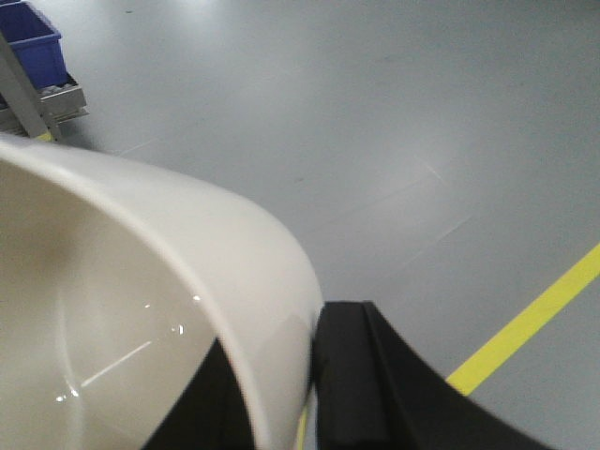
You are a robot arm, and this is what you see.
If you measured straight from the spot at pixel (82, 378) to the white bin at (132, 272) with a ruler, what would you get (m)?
0.044m
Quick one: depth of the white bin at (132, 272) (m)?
0.171m
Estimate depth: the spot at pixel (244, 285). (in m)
0.105m
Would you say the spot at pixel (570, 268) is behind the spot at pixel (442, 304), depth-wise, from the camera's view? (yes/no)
yes
